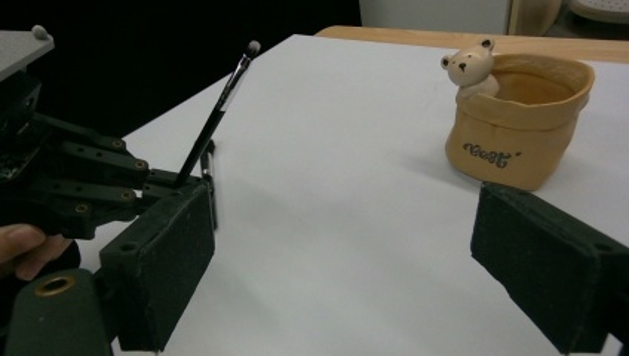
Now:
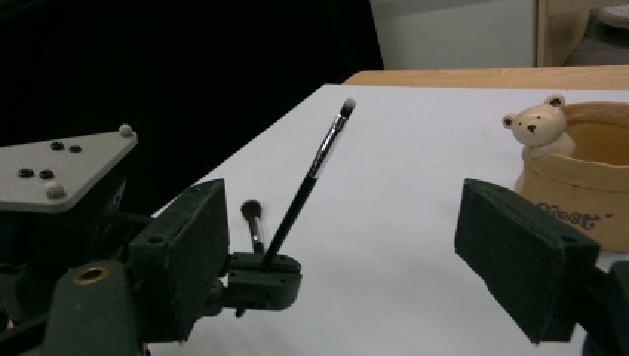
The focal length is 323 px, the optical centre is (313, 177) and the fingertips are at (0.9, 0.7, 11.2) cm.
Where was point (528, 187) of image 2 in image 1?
[458, 129]
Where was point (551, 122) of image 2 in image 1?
[479, 61]
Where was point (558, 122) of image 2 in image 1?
[485, 62]
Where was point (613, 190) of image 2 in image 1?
[523, 129]
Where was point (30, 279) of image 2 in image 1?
out of view
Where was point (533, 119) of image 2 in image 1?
[465, 58]
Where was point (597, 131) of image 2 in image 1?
[525, 82]
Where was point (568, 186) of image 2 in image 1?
[489, 125]
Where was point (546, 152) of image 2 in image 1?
[473, 91]
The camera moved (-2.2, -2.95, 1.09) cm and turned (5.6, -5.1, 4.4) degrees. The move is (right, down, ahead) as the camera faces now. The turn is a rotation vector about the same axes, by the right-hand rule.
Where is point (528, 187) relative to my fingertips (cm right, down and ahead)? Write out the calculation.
Same point in image 1: (458, 129)
Lens distortion: small
With the camera's turn undone = (458, 129) rotated by (-5.6, 5.1, -4.4) degrees = (489, 147)
Shift in y = 147 - 187 = -40 px
Pixels from centre = 147 - 177 = -30 px
Depth = (focal length * move down - pixels from centre * move ahead) / shift = (323 * (-2.95) - (-30) * 1.09) / (-40) = (-952.85 - (-32.7)) / (-40) = -920.15 / (-40) = 23.0 cm
Right of the camera ~ 15.5 cm
Down from the camera ~ 0.7 cm
Offset = (right, down, depth) - fingertips = (15.5, 0.7, 23.0) - (0.9, 0.7, 11.2) = (14.6, 0.0, 11.8) cm
Would the fingertips close on that exact spot? no
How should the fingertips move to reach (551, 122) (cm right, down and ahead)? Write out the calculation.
Same point in image 1: (479, 61)
Lens distortion: small
With the camera's turn undone = (479, 61) rotated by (-5.6, 5.1, -4.4) degrees = (502, 77)
Shift in x = 502 - 551 = -49 px
Pixels from centre = 502 - 313 = 189 px
Depth = (focal length * move right - pixels from centre * move ahead) / shift = (323 * (-2.2) - 189 * 1.09) / (-49) = (-710.6 - 206.01) / (-49) = -916.61 / (-49) = 18.7 cm
Right of the camera = (x - centre x) * depth / focal length = (551 - 313) * 18.7 / 323 = 13.8 cm
Down from the camera = (y - centre y) * depth / focal length = (122 - 177) * 18.7 / 323 = -3.2 cm
Offset = (right, down, depth) - fingertips = (13.8, -3.2, 18.7) - (0.9, 0.7, 11.2) = (12.9, -3.9, 7.5) cm
Would the fingertips close on that exact spot? no
